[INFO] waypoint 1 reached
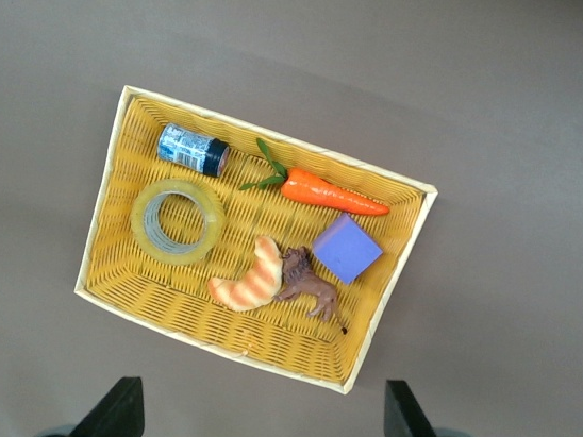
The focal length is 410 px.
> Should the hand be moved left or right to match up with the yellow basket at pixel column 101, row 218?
left
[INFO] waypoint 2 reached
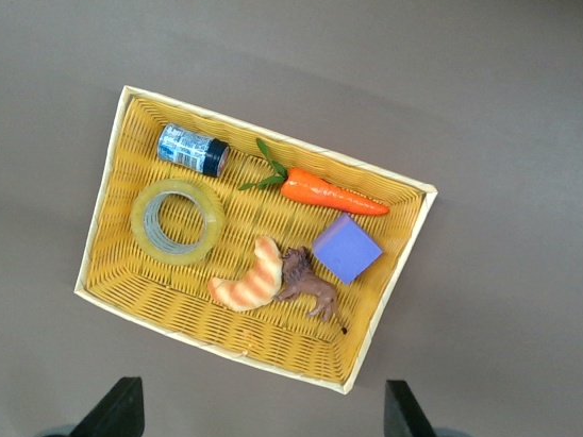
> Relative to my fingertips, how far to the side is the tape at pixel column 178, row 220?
5.9 inches to the left
